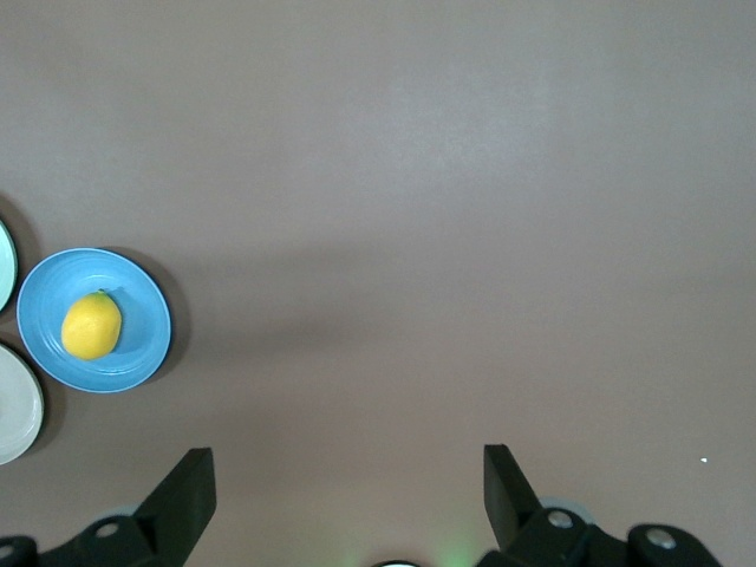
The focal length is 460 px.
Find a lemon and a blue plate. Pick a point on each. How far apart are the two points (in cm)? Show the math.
Lemon: pixel (90, 330), depth ≈ 55.3 cm
Blue plate: pixel (77, 272), depth ≈ 59.1 cm
Gap in the image plane ≈ 8.3 cm
Depth gap = 59.1 - 55.3 = 3.8 cm
Distance = √(gap in the image plane² + depth gap²) = √(8.3² + 3.8²) = 9.1 cm
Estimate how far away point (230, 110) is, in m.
0.559
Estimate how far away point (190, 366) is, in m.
0.632
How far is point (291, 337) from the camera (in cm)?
62.3
